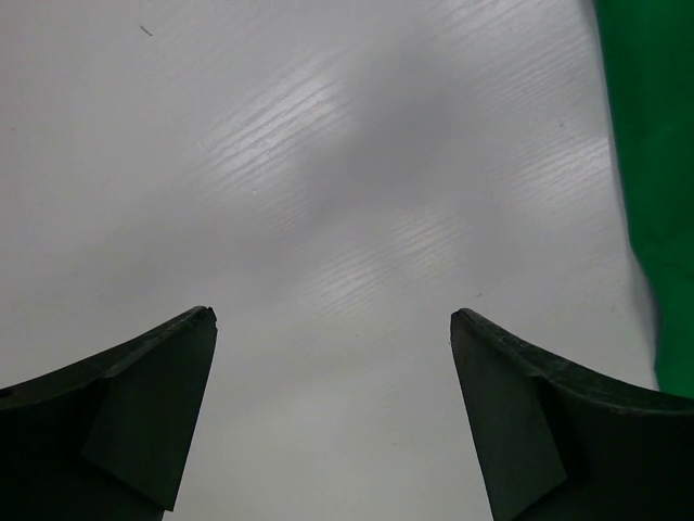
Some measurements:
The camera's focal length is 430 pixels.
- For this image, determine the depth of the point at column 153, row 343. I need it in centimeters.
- 10.6 cm
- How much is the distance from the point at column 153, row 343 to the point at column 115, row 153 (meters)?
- 0.170 m
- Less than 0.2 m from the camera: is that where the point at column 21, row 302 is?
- No
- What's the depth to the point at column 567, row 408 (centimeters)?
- 7.2 cm
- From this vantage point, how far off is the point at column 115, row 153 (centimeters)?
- 23.2 cm
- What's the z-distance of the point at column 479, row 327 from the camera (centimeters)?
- 12.1 cm
